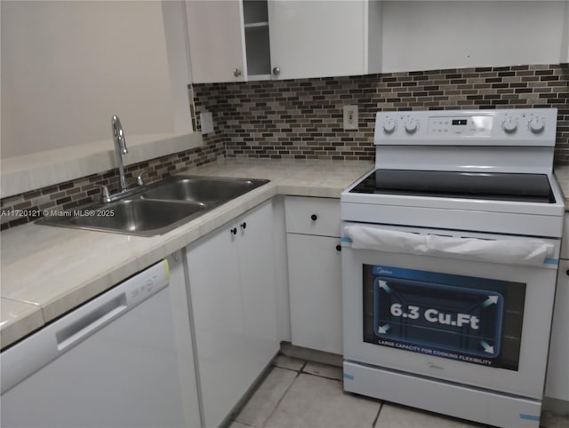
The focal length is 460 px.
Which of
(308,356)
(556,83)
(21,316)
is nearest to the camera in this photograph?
(21,316)

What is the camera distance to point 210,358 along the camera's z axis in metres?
1.63

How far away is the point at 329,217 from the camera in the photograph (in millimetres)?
1906

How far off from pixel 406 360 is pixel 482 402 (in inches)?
12.0

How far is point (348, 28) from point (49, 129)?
241 cm

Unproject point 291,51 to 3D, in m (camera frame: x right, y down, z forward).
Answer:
(0.03, -0.72, 2.04)

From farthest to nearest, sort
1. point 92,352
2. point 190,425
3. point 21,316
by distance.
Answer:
point 190,425 → point 92,352 → point 21,316

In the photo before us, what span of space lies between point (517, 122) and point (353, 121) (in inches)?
29.3

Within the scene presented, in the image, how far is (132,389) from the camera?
1.24 m

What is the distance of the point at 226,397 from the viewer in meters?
1.75

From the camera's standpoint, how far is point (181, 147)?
7.38 ft

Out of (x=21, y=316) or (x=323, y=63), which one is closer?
(x=21, y=316)

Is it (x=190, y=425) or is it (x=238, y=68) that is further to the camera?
(x=238, y=68)

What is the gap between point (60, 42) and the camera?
10.0 ft

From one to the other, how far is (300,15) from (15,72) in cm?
238

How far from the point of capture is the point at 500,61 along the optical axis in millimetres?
1999

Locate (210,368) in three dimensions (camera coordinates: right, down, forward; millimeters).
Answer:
(-263, 547, 1635)

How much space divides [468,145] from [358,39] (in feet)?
2.09

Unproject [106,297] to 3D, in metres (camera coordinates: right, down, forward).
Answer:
(-0.44, 0.20, 1.13)

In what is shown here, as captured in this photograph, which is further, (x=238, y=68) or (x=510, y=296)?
(x=238, y=68)

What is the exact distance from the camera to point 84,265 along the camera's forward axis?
1.17 meters

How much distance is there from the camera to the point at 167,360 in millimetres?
1391

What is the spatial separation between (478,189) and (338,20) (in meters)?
0.90
